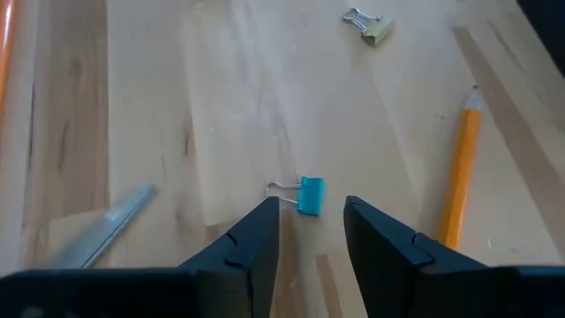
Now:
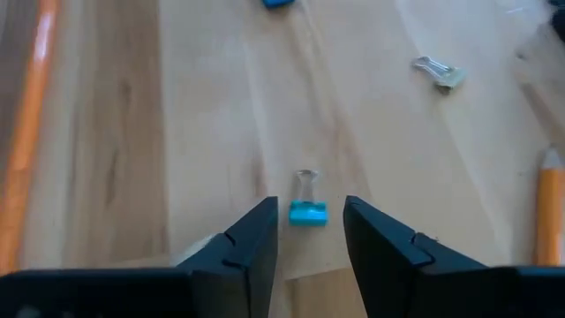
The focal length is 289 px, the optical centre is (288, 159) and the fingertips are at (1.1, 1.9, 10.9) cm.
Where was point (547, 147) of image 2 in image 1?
[471, 89]
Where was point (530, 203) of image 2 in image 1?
[448, 144]
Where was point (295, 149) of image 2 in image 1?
[223, 111]
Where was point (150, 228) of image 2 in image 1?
[94, 186]
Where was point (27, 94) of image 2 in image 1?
out of view
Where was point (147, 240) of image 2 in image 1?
[91, 196]
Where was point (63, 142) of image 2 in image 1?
[23, 117]
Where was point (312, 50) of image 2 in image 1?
[243, 14]
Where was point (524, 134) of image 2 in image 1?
[450, 77]
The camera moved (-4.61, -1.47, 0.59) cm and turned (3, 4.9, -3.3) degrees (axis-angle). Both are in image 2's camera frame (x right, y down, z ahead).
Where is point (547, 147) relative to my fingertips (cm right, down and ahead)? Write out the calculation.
Match in image 1: (471, 89)
Lens distortion: small
With the camera's turn undone = (471, 89) rotated by (-3, -4.9, 3.3) degrees = (440, 117)
Disparity in x = 440 - 547 = -107 px
Pixels from centre = 440 - 288 = 152 px
Depth = (focal length * move right - pixels from centre * move ahead) / disparity = (289 * (-4.61) - 152 * 0.59) / (-107) = (-1332.29 - 89.68) / (-107) = -1421.97 / (-107) = 13.3 cm
Right of the camera: about 12.1 cm
Down from the camera: about -0.5 cm
From the fingertips = (right, down, depth) - fingertips = (12.1, -0.5, 13.3) - (1.1, 1.9, 10.9) = (11.0, -2.4, 2.4) cm
Would closing now pinch that exact spot? no
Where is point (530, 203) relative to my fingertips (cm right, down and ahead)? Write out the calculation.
Match in image 1: (448, 144)
Lens distortion: small
With the camera's turn undone = (448, 144) rotated by (-3, -4.9, 3.3) degrees = (417, 168)
Disparity in x = 417 - 530 = -113 px
Pixels from centre = 417 - 288 = 129 px
Depth = (focal length * move right - pixels from centre * move ahead) / disparity = (289 * (-4.61) - 129 * 0.59) / (-113) = (-1332.29 - 76.11) / (-113) = -1408.4 / (-113) = 12.5 cm
Right of the camera = (x - centre x) * depth / focal length = (530 - 288) * 12.5 / 289 = 10.5 cm
Down from the camera = (y - centre y) * depth / focal length = (203 - 159) * 12.5 / 289 = 1.9 cm
From the fingertips = (right, down, depth) - fingertips = (10.5, 1.9, 12.5) - (1.1, 1.9, 10.9) = (9.4, 0.0, 1.6) cm
Would closing now pinch that exact spot? no
